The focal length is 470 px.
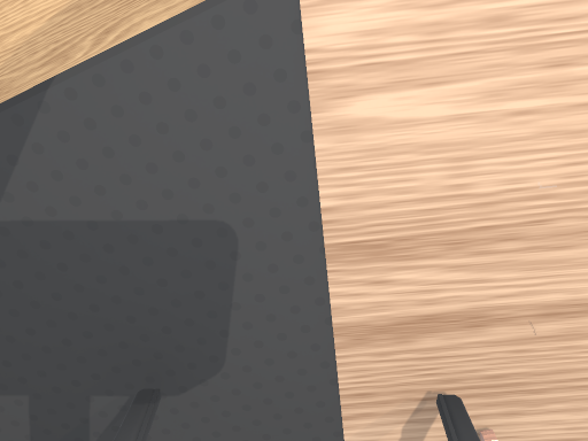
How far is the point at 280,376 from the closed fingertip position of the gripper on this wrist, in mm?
8

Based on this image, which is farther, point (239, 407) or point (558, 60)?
point (239, 407)

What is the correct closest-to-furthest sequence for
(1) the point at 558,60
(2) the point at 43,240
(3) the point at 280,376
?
(1) the point at 558,60, (2) the point at 43,240, (3) the point at 280,376

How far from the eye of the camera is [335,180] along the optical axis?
0.122 m

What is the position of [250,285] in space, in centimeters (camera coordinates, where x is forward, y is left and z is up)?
(13.8, 1.3, -1.9)

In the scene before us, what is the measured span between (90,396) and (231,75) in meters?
0.121

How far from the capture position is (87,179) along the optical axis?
0.406 ft

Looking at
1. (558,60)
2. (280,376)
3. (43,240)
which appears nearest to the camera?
(558,60)

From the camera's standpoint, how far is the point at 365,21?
10.4cm

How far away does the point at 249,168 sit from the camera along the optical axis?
0.398ft

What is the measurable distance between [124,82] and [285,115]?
1.55 inches

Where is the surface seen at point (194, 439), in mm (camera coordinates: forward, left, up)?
(170, 36, -79)

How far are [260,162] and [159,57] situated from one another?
0.034 m

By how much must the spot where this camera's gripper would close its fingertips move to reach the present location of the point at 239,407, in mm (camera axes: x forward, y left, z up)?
(11, 20, -8)

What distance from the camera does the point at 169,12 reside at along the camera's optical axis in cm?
95.3

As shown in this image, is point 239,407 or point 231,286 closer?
point 231,286

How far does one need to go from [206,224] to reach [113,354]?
59 mm

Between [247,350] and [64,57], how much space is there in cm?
104.6

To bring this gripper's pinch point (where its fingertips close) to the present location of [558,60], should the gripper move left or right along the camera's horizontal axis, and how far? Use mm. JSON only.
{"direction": "right", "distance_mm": 59}

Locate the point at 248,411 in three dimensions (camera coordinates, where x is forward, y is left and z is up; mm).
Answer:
(163, 16, -67)

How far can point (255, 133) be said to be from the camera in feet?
0.384

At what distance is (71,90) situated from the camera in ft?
0.371

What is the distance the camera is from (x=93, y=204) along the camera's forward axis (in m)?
0.127

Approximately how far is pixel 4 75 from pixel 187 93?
1125 millimetres

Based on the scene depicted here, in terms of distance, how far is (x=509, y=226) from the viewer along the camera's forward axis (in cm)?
12.7

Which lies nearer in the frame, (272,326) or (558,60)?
(558,60)
